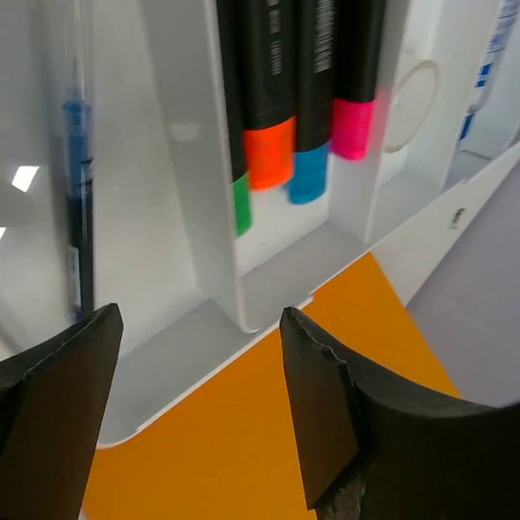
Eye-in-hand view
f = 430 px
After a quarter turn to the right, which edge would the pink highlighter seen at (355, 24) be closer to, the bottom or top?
bottom
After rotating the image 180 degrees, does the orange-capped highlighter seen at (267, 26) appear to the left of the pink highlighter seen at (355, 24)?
no
